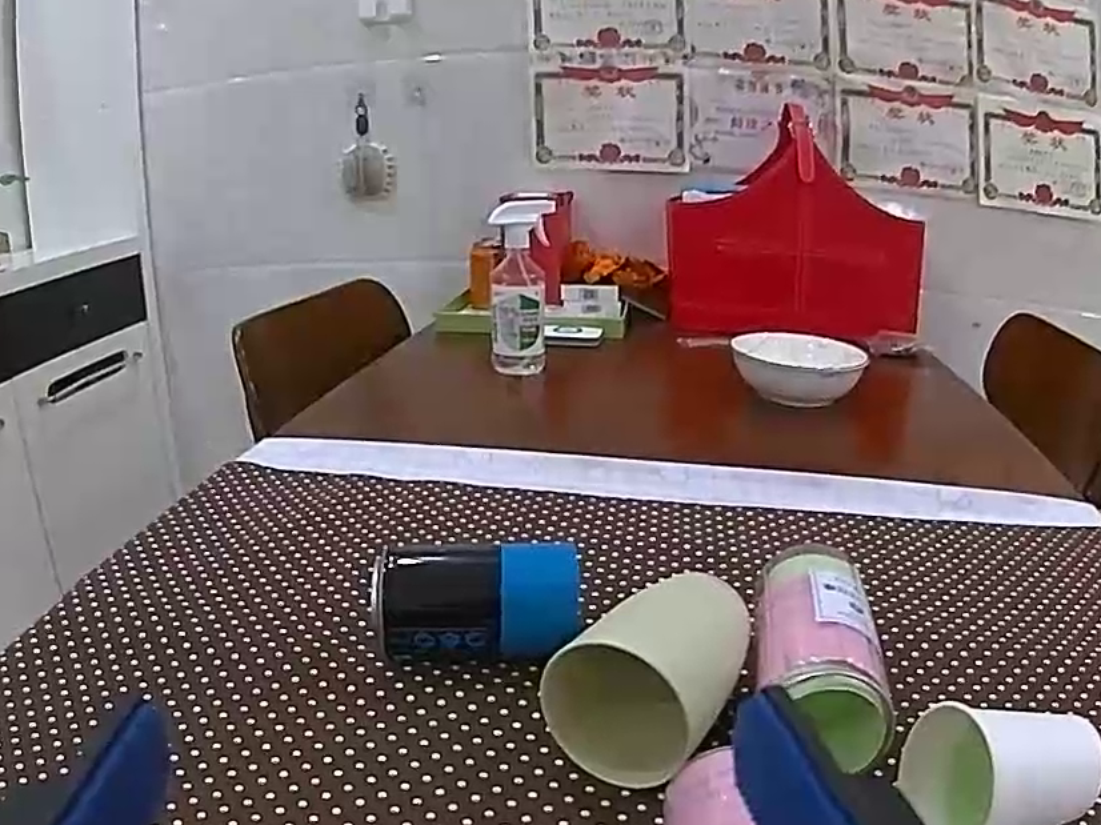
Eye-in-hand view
Is the blue-black can's width bigger than 0.04 m? Return a boolean.
True
Need depth of the beige cup seen at (665, 641) from the camera. Measure in meters. Digits only.
0.35
I need the length of the blue-black can. Measure in meters. Digits only.
0.11
Which one is less deep in the scene, the blue-black can or the white cup seen at (991, 780)?
white cup
